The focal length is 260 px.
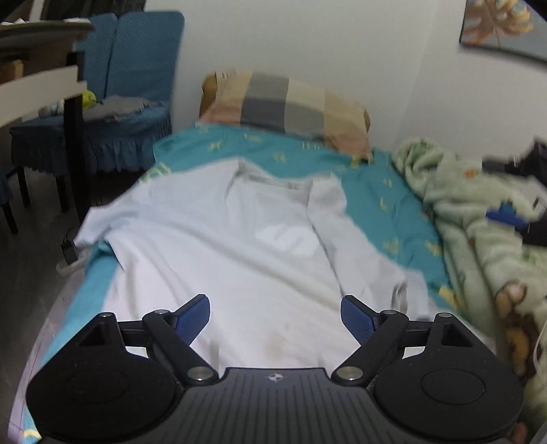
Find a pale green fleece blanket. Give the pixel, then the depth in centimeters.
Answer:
(479, 239), 38.6 centimeters

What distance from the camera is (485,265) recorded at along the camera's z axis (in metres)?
0.352

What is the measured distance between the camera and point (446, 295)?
40.8 cm

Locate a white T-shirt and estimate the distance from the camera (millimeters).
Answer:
(239, 260), 321 millimeters

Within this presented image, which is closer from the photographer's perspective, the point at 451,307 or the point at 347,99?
the point at 451,307

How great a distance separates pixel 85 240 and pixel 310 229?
372 mm

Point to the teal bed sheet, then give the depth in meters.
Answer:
[386, 202], 0.665 meters

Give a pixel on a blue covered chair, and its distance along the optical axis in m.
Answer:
(132,135), 0.809 m

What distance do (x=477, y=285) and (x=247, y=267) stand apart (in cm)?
40.9

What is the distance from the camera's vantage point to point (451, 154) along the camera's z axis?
25.01 inches

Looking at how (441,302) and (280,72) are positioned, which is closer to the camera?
(441,302)

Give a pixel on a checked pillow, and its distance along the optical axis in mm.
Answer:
(291,106), 942 mm

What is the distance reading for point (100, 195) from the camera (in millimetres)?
996

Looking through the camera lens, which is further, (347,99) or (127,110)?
(347,99)

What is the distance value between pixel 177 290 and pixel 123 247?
0.093m

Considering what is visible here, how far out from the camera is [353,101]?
111.7 centimetres

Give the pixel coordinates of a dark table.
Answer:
[38,51]

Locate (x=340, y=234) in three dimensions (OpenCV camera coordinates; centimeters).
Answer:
(10.3, -0.7, 39.9)

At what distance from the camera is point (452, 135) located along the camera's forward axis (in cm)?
91.6

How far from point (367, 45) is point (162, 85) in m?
1.089

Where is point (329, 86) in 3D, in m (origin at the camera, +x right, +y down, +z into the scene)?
(0.280, -0.801, 1.149)

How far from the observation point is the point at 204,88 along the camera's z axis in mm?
1000

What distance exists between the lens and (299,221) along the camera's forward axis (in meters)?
0.427
